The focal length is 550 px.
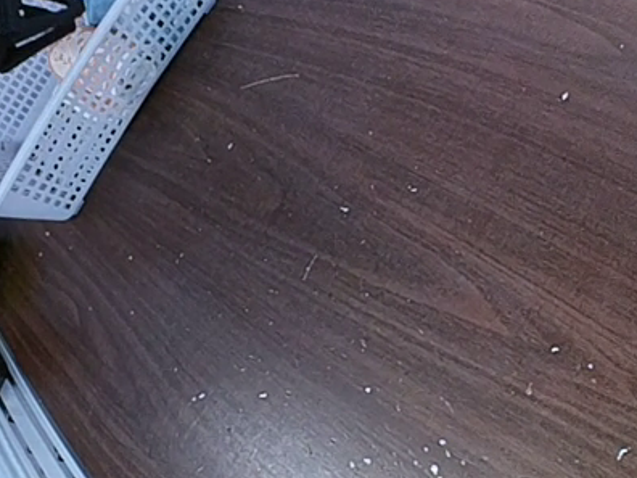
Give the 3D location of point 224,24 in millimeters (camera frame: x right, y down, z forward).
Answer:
(-85, -200, 477)

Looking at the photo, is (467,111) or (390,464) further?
(467,111)

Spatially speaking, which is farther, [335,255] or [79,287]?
[79,287]

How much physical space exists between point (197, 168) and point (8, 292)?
0.28m

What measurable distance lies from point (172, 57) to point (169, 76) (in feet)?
0.06

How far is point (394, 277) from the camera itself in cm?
32.5

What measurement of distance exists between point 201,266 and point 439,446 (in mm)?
215

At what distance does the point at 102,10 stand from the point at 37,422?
40.3 cm

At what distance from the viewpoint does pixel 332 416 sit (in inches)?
12.41

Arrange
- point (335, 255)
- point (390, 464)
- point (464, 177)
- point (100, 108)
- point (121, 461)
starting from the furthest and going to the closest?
point (100, 108)
point (121, 461)
point (335, 255)
point (464, 177)
point (390, 464)

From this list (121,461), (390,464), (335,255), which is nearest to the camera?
(390,464)

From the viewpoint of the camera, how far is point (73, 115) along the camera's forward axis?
0.42 m

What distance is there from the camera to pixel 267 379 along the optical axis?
343 mm

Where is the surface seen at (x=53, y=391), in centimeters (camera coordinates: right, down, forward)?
(-23.6, 13.9, 43.8)

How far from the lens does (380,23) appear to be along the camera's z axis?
0.39 m

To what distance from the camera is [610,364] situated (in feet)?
0.82

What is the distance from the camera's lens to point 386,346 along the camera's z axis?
0.31 m

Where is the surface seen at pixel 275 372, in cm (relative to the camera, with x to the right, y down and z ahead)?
(-2.7, 8.5, 34.2)

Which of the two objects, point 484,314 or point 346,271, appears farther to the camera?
point 346,271

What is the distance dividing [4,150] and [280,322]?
455 millimetres

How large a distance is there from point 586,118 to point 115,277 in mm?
380

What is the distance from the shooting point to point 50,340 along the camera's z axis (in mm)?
460

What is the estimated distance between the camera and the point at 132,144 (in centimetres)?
48.7
